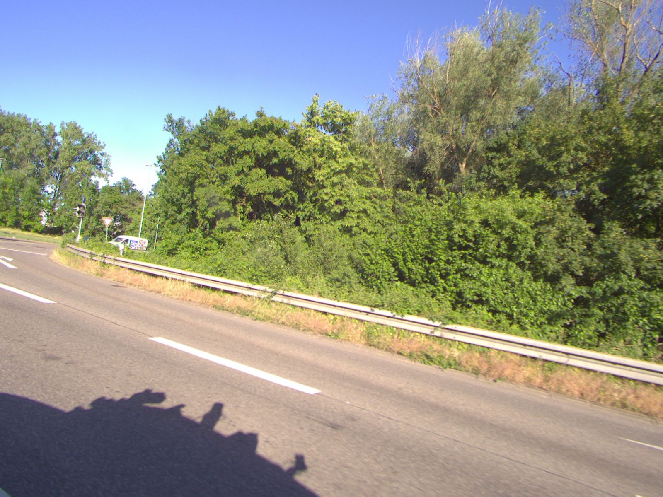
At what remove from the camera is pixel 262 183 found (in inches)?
916

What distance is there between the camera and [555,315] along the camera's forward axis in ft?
35.7

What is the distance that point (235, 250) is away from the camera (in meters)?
17.2

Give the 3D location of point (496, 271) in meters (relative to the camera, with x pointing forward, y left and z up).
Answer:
(11.43, -4.50, -0.61)

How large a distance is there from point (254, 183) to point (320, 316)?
15094 mm

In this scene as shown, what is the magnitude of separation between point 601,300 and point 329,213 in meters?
17.1

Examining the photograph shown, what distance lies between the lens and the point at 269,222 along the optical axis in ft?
81.0

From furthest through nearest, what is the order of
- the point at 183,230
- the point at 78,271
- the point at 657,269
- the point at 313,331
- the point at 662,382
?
the point at 183,230 → the point at 78,271 → the point at 657,269 → the point at 313,331 → the point at 662,382

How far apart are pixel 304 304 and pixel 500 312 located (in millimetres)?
5535

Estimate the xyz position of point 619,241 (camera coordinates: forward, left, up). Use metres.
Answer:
(10.99, -7.44, 0.18)

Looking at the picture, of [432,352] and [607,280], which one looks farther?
[607,280]

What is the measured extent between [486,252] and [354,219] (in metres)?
16.4

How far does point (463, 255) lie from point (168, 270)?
8.95m

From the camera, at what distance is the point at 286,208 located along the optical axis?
26889mm

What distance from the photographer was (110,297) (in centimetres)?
1015

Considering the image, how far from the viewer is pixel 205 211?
2309cm

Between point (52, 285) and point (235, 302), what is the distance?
16.3 feet

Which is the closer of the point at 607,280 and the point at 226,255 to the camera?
the point at 607,280

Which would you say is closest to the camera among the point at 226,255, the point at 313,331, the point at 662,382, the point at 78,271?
the point at 662,382

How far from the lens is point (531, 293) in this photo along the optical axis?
443 inches

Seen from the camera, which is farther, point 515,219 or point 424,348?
point 515,219

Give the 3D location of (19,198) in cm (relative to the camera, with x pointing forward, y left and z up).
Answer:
(7687, 6084, 945)

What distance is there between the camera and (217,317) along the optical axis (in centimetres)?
986
